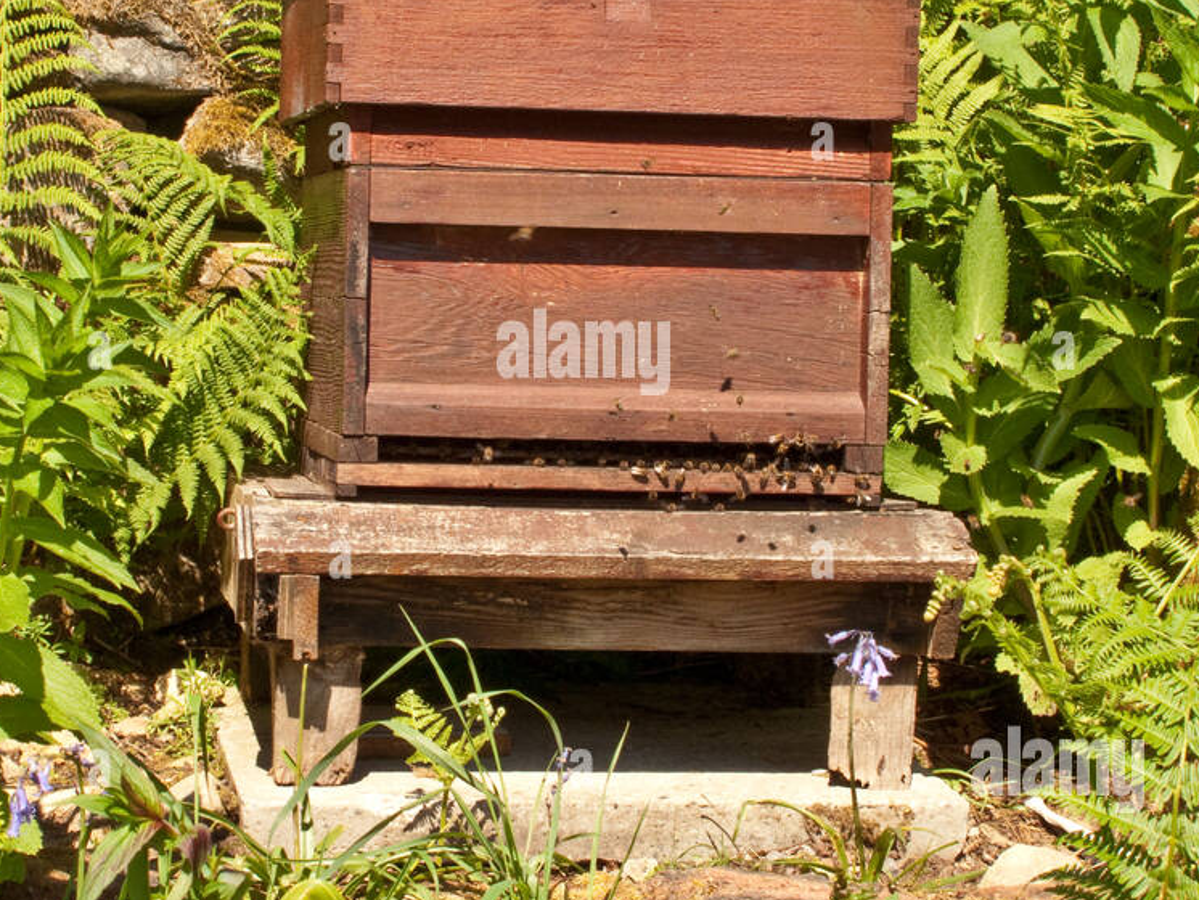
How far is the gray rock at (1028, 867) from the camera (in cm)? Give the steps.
Edges: (985, 870), (1078, 865)
Physical span ≈ 21.3 cm
Apparent span = √((1078 - 985)² + (870 - 865)²) = 93 px
Focal length ≈ 1790 px
Distance = focal length · physical span / apparent span = 1790 · 21.3 / 93 = 410.0 cm
